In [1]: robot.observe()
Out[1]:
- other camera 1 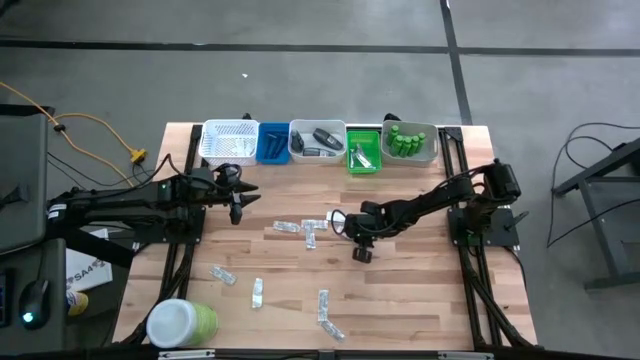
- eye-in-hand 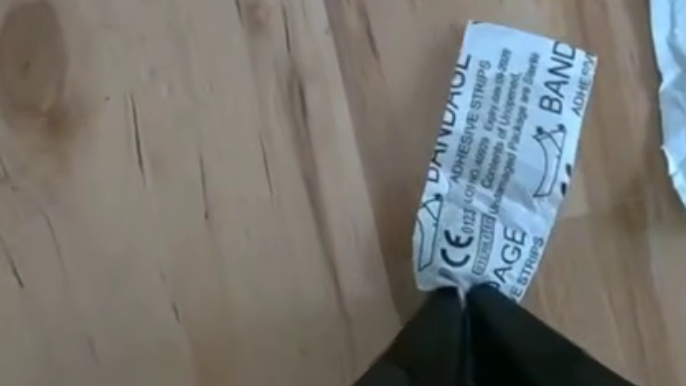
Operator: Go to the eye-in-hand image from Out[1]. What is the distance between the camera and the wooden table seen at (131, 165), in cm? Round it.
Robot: 9 cm
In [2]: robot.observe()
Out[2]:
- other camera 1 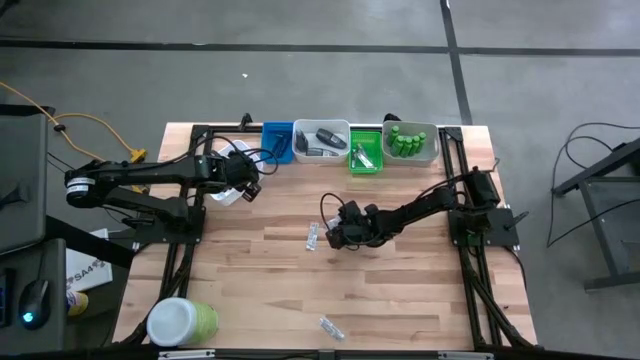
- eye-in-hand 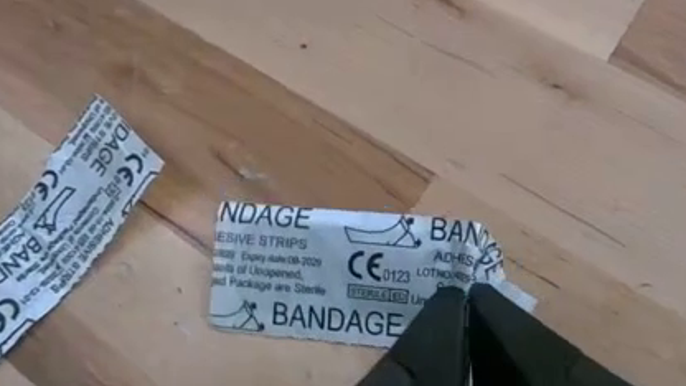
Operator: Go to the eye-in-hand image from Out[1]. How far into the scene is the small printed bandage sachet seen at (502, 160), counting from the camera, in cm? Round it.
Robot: 8 cm
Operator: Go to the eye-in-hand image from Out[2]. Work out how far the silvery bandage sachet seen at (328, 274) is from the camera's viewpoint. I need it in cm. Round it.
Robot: 10 cm
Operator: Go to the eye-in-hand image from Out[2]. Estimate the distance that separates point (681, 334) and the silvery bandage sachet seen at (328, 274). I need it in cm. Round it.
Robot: 6 cm
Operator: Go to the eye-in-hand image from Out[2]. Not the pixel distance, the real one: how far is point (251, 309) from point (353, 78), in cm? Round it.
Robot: 5 cm
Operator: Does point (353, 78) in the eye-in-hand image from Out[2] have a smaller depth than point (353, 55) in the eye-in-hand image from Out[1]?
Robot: no
